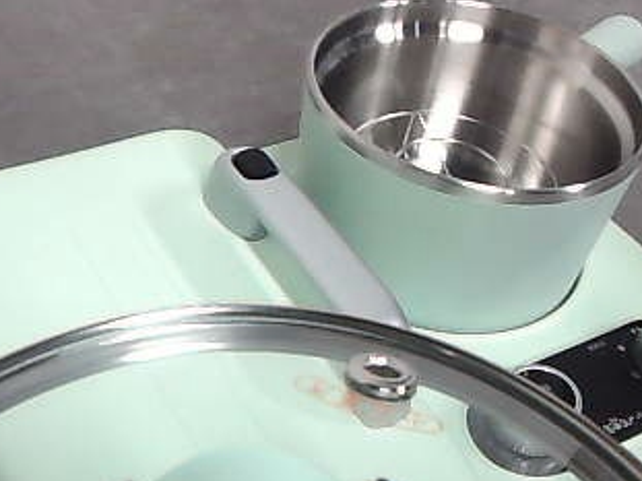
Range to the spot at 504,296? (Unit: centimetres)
around 43.4 centimetres
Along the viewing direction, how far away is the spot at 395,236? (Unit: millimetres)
around 416 millimetres
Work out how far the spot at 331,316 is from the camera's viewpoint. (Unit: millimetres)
around 192 millimetres
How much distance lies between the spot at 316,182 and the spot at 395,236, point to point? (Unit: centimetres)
around 4.7 centimetres
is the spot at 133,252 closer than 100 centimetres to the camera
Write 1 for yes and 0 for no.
1
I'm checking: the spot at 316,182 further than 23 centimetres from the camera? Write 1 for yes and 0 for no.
1
